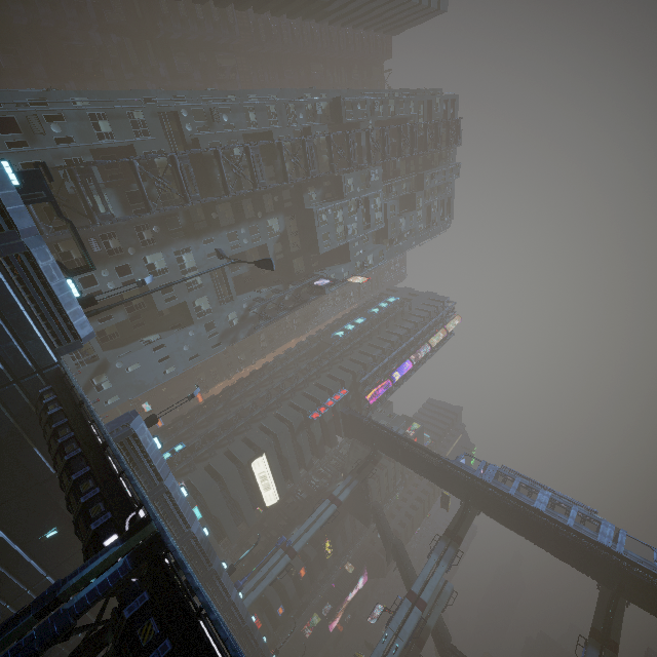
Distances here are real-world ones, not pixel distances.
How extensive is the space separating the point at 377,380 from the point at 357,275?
2090 cm

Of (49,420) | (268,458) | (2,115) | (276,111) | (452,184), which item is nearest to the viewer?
(49,420)

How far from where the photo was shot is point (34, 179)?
1703 cm

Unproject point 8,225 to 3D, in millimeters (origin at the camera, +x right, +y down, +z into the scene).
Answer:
(-14815, -4780, 15219)

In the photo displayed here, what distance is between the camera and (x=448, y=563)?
39.9m

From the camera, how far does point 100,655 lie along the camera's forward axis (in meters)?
23.1

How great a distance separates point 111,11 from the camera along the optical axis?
4906 centimetres

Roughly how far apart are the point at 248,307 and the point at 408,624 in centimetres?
3993

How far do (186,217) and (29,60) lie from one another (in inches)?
1506

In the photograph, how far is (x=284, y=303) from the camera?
152 ft

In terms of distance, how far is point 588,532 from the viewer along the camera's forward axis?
3547 centimetres

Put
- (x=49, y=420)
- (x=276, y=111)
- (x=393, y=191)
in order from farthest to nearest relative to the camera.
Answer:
(x=393, y=191)
(x=276, y=111)
(x=49, y=420)

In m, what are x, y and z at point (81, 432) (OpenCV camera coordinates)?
(-10.04, 4.24, 13.36)

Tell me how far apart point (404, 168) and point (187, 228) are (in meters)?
41.5

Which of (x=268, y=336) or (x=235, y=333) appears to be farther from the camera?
(x=268, y=336)

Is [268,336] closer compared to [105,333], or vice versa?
[105,333]

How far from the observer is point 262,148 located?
39.0 meters

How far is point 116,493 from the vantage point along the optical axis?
10.5 meters

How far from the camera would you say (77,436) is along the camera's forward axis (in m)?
14.2

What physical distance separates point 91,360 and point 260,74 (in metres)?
70.2

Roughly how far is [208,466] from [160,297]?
24.8 m

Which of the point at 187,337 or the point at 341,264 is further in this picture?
the point at 341,264

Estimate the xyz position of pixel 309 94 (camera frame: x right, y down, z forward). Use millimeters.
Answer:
(-2560, -31481, 44281)
